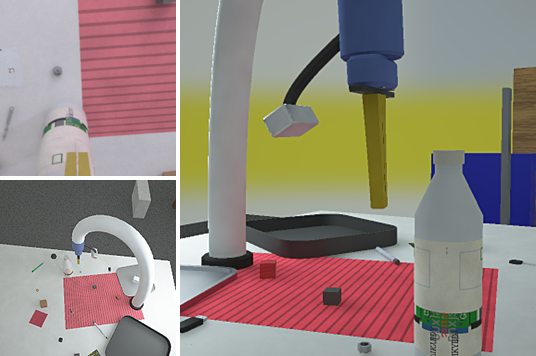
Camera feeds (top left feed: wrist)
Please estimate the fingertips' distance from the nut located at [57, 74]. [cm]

14.5 cm

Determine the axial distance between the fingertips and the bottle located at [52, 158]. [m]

0.040 m

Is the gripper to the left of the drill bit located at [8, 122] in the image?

no

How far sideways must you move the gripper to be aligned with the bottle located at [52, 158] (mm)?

24 mm to the left

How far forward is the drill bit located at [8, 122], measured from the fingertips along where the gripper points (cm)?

13.9 cm

